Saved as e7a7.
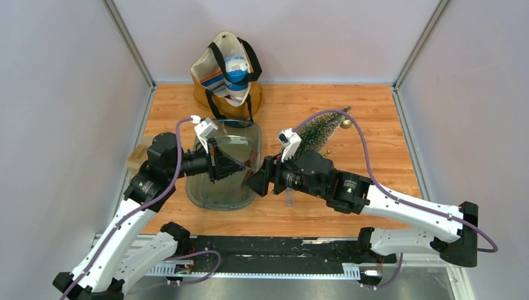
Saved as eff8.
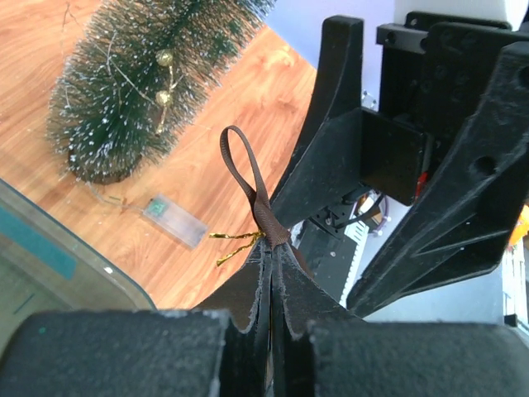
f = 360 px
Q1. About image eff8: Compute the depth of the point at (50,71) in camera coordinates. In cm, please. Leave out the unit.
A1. 46.1

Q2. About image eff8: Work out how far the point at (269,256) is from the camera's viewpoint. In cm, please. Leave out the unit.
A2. 11.8

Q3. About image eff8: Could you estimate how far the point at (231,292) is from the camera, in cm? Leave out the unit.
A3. 8.8

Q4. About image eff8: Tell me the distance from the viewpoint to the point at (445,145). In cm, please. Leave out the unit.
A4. 18.0

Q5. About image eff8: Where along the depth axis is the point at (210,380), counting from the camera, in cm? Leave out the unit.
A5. 3.1

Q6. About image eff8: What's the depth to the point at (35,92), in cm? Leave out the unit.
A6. 44.0

